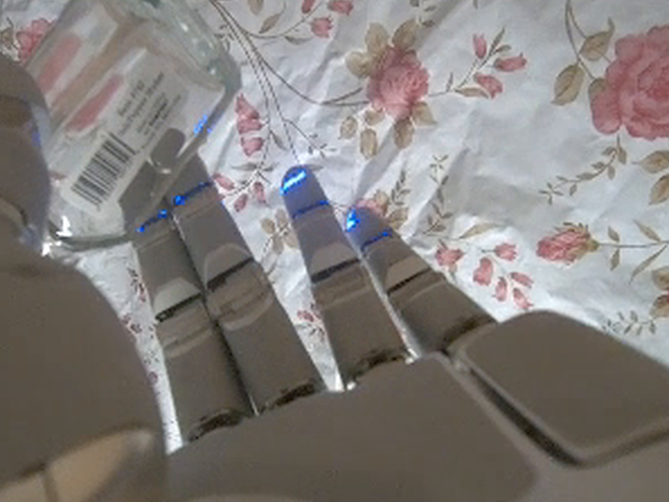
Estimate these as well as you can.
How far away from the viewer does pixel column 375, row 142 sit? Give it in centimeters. 48.4
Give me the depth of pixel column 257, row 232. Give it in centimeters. 55.0
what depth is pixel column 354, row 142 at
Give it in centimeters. 48.8
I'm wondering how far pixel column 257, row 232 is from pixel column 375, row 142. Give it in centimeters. 15.7
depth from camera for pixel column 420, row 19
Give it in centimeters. 45.5
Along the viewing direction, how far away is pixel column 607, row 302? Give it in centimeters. 50.7
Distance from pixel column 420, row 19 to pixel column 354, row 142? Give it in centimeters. 11.1
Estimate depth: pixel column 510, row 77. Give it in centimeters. 46.0
